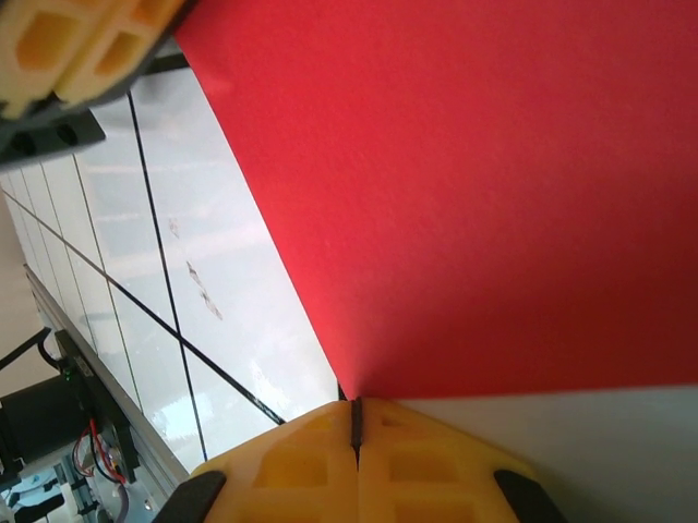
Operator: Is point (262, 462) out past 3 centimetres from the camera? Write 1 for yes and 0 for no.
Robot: 1
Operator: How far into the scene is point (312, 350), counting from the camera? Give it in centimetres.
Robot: 10.5 centimetres
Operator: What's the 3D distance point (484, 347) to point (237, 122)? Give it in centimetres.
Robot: 7.3 centimetres
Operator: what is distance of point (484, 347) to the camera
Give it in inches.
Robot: 2.7 inches
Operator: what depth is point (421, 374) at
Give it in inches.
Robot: 3.1 inches
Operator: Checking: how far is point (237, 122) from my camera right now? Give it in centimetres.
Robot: 9.9 centimetres
